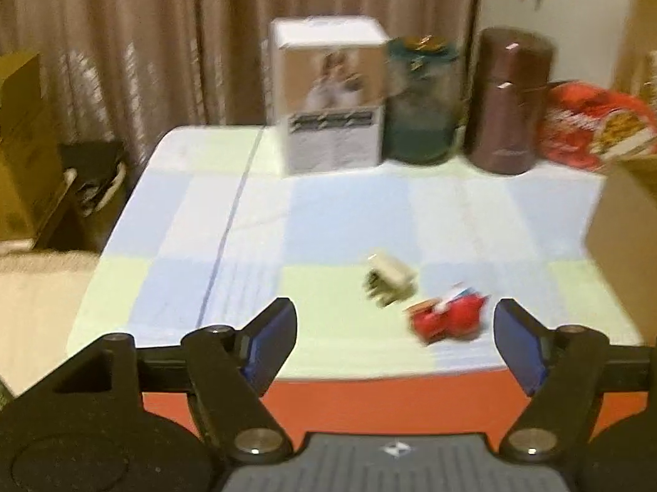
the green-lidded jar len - 17.6 centimetres
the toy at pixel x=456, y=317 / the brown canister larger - the brown canister
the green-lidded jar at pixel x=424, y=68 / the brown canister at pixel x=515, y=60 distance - 11.9 centimetres
